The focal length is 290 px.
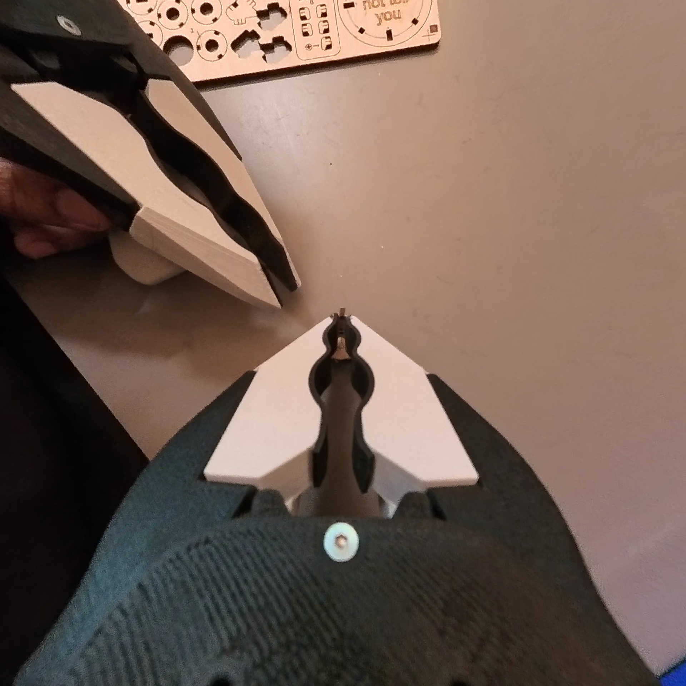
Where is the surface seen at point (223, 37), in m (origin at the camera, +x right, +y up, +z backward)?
(-0.069, 0.176, -0.166)

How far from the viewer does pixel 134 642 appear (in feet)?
0.130

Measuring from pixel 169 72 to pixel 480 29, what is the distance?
0.173 meters

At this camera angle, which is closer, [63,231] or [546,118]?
[63,231]

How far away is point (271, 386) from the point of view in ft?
0.291

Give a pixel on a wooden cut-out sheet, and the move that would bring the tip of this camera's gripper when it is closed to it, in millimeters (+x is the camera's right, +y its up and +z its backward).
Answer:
(297, 48), offset (-26, 155, -13)

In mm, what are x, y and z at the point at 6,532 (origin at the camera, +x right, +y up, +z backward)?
(-157, -89, -134)

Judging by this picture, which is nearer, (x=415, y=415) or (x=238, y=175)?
(x=415, y=415)

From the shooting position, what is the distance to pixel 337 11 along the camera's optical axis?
0.166 meters

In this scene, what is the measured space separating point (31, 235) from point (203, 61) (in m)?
0.133

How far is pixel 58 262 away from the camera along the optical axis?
0.173 m

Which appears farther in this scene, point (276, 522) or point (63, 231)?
point (63, 231)

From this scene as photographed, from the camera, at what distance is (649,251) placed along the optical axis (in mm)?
167

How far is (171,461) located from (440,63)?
23.6 centimetres

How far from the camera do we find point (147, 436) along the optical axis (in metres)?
0.174

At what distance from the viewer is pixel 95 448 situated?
0.171m

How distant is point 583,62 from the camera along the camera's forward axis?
0.166 m

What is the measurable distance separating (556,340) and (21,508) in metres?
0.296
